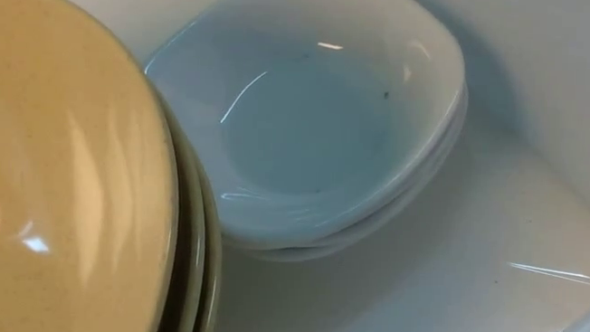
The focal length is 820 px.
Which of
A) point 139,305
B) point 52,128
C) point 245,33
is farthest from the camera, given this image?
point 245,33

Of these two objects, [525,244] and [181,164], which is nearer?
[181,164]

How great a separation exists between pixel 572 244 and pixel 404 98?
0.298 ft

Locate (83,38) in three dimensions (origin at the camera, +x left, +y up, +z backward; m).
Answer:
(0.067, 0.041, -0.276)

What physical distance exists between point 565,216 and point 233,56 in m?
0.158

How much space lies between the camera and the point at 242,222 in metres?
0.313

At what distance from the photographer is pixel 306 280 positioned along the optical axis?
1.106ft

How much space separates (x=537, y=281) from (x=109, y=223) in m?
0.160

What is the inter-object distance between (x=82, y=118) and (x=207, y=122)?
7.9 cm

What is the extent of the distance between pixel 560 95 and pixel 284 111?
120 millimetres

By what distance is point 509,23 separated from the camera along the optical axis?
30.1 cm

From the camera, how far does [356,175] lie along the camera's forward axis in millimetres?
328

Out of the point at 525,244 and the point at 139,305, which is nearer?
the point at 139,305

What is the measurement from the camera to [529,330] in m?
0.301

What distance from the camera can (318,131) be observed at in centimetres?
34.9

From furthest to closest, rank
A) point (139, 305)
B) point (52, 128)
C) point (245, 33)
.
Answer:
1. point (245, 33)
2. point (52, 128)
3. point (139, 305)

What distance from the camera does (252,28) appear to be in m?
0.367

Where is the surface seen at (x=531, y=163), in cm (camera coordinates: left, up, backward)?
(-10.0, 0.1, -33.9)

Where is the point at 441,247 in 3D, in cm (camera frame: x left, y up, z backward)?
(-5.9, -3.3, -32.9)

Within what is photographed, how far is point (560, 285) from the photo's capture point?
30.7 centimetres

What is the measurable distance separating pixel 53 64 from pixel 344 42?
0.126 meters

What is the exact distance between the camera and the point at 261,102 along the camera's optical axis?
1.185 feet
